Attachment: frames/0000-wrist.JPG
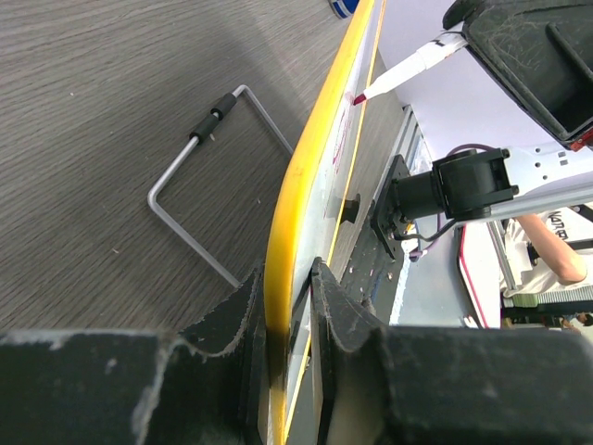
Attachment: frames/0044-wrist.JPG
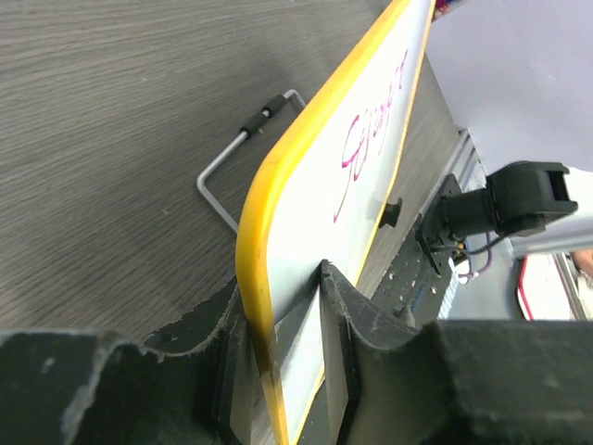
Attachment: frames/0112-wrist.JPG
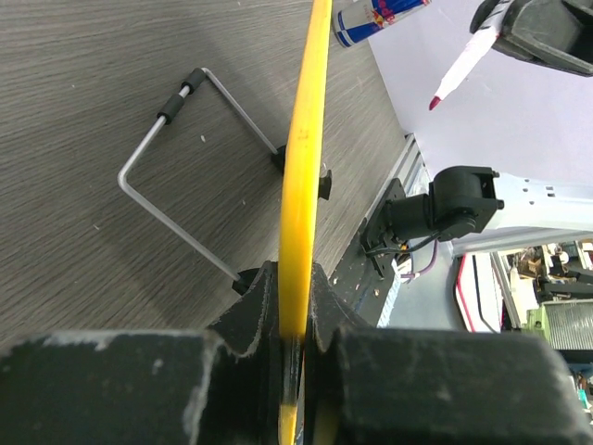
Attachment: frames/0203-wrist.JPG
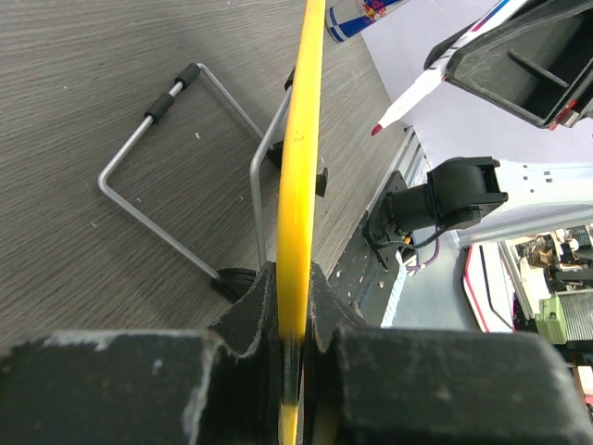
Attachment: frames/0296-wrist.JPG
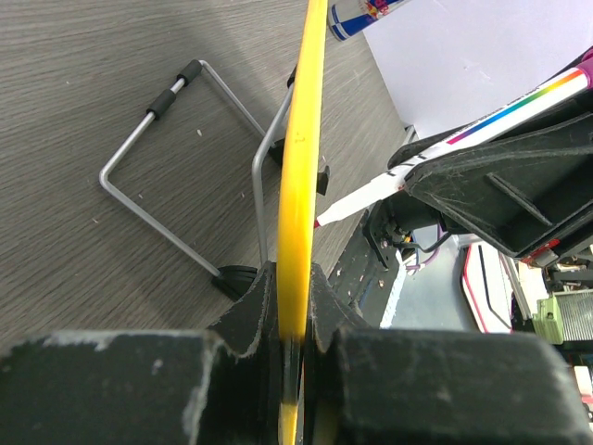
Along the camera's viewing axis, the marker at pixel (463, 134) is 153 millimetres out.
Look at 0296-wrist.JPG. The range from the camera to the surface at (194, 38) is 308 millimetres.
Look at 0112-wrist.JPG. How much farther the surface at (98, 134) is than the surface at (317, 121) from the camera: 121 millimetres.
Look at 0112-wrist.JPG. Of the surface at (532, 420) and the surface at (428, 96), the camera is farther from the surface at (428, 96).
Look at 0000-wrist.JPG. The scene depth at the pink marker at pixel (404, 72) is 165 millimetres.
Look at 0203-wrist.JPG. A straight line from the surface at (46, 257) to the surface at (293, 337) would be 160 millimetres long.
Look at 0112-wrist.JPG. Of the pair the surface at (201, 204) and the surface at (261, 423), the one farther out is the surface at (201, 204).
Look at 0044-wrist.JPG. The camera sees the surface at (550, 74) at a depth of 619 millimetres.
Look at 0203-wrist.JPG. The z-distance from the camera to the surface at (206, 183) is 283 millimetres.
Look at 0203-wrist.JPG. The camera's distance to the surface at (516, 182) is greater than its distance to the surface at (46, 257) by 269 millimetres.
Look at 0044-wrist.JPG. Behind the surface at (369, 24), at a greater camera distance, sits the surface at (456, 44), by 157 millimetres.
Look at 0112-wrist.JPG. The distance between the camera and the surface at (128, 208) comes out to 223 millimetres.
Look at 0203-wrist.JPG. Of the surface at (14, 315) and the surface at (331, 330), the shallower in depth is the surface at (331, 330).
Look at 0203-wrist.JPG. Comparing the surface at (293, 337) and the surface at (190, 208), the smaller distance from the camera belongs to the surface at (293, 337).
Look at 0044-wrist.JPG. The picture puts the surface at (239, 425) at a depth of 83 millimetres.
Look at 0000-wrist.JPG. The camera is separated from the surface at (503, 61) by 159 millimetres.
